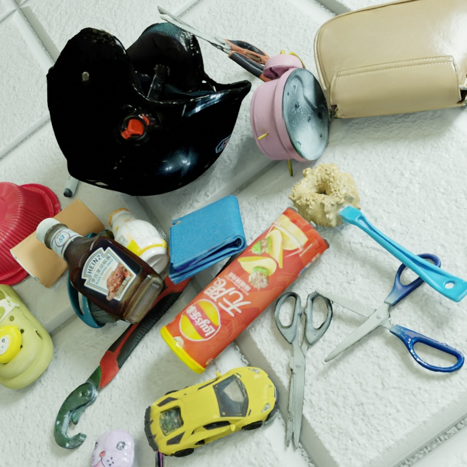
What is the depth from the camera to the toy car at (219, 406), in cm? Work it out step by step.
Opposite edges: (146, 435), (275, 386)
Real span parallel to the image plane: about 15.4 cm
Span in pixels = sqrt((275 - 146)^2 + (435 - 386)^2) = 138 px
Focal length: about 600 px
Depth = focal length * real span / span in pixels = 600 * 15.4 / 138 = 67.0 cm
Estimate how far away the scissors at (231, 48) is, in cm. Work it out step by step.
Opposite edges: (157, 9), (270, 79)
Real span parallel to the image plane: about 18.5 cm
Span in pixels = sqrt((270 - 157)^2 + (79 - 9)^2) = 133 px
Depth = focal length * real span / span in pixels = 600 * 18.5 / 133 = 83.5 cm
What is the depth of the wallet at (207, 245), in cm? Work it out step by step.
Opposite edges: (235, 196), (174, 283)
Real span parallel to the image plane: about 13.4 cm
Span in pixels = sqrt((235 - 174)^2 + (283 - 196)^2) = 106 px
Depth = focal length * real span / span in pixels = 600 * 13.4 / 106 = 75.8 cm
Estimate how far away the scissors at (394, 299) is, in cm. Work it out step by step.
Opposite edges: (324, 359), (464, 359)
Real span parallel to the image plane: about 15.0 cm
Span in pixels = 464 - 324 = 140 px
Depth = focal length * real span / span in pixels = 600 * 15.0 / 140 = 64.3 cm
